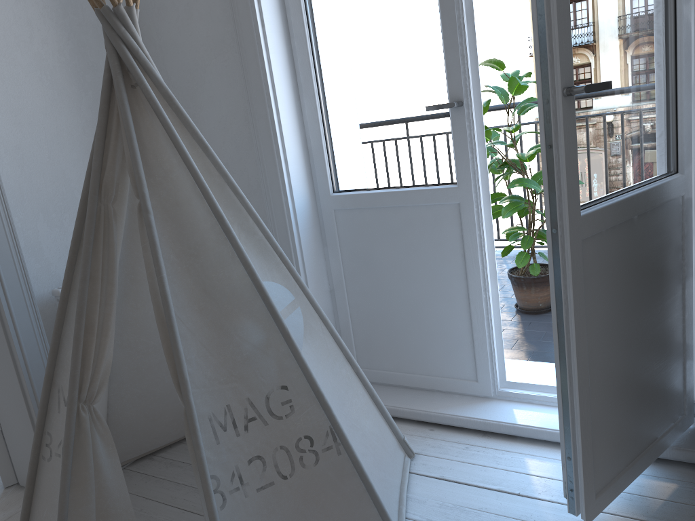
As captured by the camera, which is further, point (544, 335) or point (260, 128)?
point (544, 335)

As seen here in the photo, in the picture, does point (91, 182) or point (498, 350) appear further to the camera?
point (498, 350)

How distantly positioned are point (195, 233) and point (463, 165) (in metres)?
0.91

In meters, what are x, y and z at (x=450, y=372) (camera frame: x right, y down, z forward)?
(0.38, 0.39, 2.21)

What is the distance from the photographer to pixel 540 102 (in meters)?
1.28

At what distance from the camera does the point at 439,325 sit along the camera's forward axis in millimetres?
2173

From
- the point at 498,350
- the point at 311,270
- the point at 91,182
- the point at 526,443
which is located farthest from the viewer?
the point at 311,270

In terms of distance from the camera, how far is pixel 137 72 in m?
1.47

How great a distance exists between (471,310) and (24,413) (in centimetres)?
153

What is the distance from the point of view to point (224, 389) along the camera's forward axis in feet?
4.72

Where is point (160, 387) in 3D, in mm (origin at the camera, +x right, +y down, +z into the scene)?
(-642, 420, 2067)

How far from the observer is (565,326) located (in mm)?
1356

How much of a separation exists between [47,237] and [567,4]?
1.73 meters

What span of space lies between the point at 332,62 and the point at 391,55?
231mm

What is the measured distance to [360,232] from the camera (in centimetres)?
223

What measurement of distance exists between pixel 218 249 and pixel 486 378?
1119mm

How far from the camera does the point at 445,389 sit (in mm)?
2231

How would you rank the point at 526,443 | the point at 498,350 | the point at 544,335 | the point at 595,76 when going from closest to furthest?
the point at 595,76 < the point at 526,443 < the point at 498,350 < the point at 544,335

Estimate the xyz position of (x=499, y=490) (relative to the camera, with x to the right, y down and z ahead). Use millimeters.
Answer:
(439, 648, 1736)

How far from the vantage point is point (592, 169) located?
133 centimetres

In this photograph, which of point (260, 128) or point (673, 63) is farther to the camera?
point (260, 128)

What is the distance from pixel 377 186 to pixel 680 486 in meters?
1.30

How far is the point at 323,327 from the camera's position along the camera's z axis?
5.81 ft
